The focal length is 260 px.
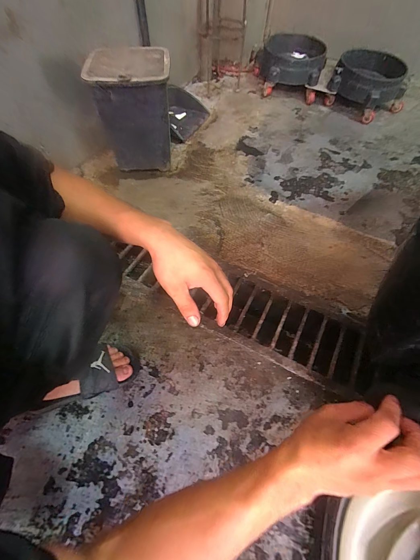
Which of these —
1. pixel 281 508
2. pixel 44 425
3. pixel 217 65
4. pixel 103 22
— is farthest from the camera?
pixel 217 65

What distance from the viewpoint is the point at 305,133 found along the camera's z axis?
3.748ft

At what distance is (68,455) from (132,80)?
3.037 feet

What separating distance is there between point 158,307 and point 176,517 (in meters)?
0.483

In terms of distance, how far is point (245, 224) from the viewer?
0.855 m

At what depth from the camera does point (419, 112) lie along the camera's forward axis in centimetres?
130.9

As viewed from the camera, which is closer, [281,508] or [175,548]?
[175,548]

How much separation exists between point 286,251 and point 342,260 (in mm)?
171

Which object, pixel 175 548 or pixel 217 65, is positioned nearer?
pixel 175 548

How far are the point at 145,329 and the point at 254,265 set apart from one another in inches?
14.23

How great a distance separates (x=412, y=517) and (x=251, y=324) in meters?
0.567

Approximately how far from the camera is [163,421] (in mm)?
568

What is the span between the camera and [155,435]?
1.818 feet

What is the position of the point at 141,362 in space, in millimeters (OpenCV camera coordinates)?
(-164, 197, 629)

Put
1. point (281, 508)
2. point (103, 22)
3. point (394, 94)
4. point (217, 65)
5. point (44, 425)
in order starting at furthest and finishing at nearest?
point (217, 65) > point (394, 94) > point (103, 22) > point (44, 425) > point (281, 508)

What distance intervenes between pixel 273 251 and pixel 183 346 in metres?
0.397

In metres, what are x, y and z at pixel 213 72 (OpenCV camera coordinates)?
(0.018, -1.085, 1.373)

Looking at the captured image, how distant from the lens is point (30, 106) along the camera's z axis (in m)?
0.757

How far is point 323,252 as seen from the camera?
2.671 feet

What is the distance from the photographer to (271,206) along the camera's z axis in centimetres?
91.4

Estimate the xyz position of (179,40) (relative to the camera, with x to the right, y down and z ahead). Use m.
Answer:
(-0.138, -1.079, 1.180)

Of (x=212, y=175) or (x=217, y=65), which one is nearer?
(x=212, y=175)

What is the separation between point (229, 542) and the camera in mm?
257
